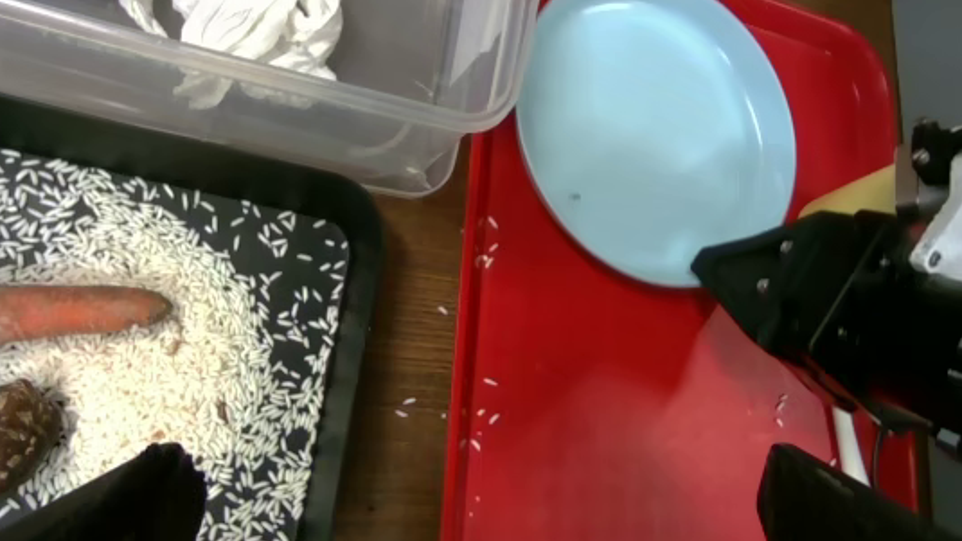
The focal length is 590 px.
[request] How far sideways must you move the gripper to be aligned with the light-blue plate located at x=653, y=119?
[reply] Right by 4.0 inches.
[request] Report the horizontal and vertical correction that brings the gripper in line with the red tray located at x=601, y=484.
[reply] Right by 2.5 inches / down by 6.3 inches.
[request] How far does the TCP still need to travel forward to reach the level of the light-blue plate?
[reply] 10.9 inches.
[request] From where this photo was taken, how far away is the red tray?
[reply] 11.9 inches.
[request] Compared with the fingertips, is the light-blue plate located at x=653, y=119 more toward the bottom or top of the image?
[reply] Top.
